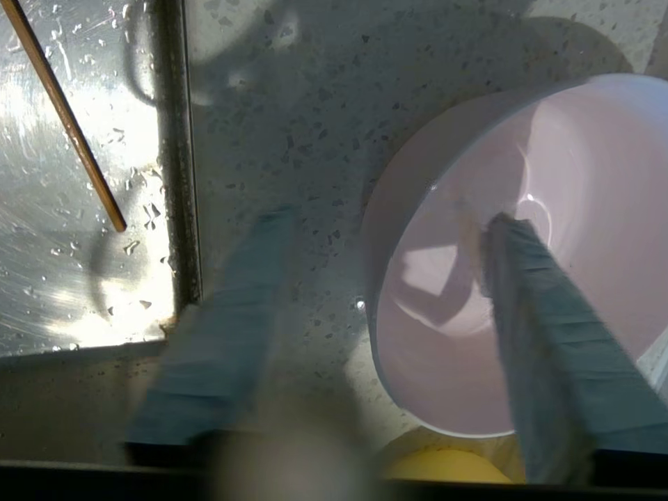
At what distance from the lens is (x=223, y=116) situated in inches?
5.39

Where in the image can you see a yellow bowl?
(444, 468)

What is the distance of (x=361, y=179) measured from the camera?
15.4 cm

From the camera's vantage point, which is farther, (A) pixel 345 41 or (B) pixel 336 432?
(B) pixel 336 432

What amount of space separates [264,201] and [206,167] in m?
0.021

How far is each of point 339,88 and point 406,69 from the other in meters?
0.023

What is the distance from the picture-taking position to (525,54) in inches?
5.89

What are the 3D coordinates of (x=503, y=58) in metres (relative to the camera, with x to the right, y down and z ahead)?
(0.057, -0.065, 0.149)

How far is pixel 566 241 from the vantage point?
0.583ft

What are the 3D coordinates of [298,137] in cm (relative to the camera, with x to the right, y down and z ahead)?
(-1.1, -3.6, 14.4)

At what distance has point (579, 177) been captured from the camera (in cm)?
16.7

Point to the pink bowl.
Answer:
[598,209]

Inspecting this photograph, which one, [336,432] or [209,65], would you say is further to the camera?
[336,432]

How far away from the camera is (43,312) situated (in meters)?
0.349

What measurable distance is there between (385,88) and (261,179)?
0.050 meters

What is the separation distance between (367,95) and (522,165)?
0.214ft

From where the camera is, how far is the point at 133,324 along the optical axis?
1.214 ft

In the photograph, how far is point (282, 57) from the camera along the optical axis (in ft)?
0.440
